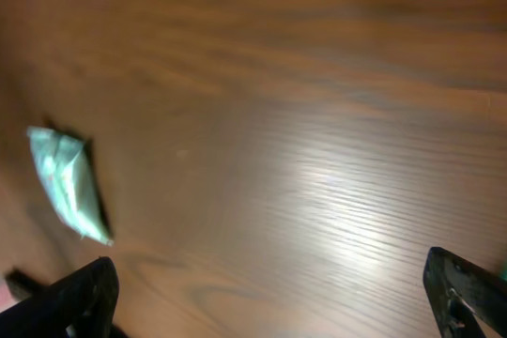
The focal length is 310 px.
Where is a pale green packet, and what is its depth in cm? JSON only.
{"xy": [63, 168], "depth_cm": 30.2}
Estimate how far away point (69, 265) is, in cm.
45.6
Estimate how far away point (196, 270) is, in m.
0.308
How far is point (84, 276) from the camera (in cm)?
8.0
